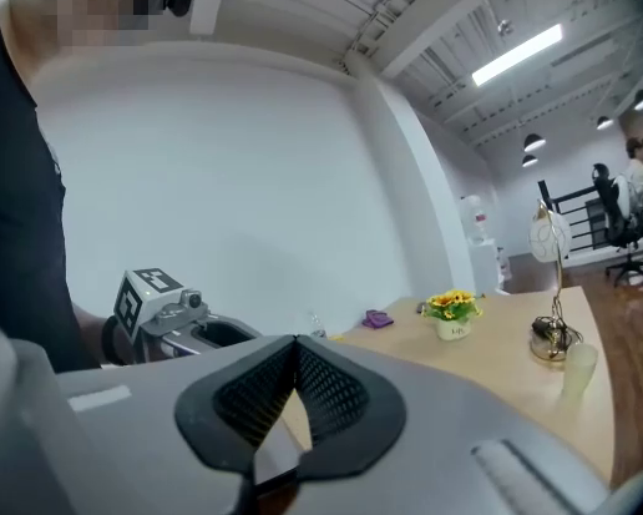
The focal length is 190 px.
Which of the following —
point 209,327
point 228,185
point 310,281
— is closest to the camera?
point 209,327

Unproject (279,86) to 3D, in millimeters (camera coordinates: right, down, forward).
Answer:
(-252, -1156, 968)

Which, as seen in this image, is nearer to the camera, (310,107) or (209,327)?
(209,327)

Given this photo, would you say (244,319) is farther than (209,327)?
Yes

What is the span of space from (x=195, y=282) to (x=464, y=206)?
2.237 metres

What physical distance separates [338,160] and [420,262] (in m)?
0.950

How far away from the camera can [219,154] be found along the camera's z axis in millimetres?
718

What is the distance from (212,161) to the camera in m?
0.695

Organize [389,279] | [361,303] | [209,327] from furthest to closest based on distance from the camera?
[389,279] > [361,303] > [209,327]

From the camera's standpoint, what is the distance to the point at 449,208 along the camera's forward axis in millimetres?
1369

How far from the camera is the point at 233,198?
2.412 ft

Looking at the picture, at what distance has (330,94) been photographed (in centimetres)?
123.4

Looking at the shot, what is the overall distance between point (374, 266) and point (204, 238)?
0.934m

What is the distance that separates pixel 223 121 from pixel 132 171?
0.507m

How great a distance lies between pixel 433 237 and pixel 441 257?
0.504ft

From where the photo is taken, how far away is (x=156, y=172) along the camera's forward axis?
55.6 cm

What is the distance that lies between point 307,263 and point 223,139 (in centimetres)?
74.0

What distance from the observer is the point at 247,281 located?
727 mm

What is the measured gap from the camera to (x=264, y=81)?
2.985ft

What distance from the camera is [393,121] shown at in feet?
4.082

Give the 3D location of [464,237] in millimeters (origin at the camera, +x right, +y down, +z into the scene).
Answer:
(1256, -158, 1467)

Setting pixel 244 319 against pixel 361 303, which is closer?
pixel 244 319

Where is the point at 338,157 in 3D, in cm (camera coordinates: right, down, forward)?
(12.0, -64.2, 112.6)
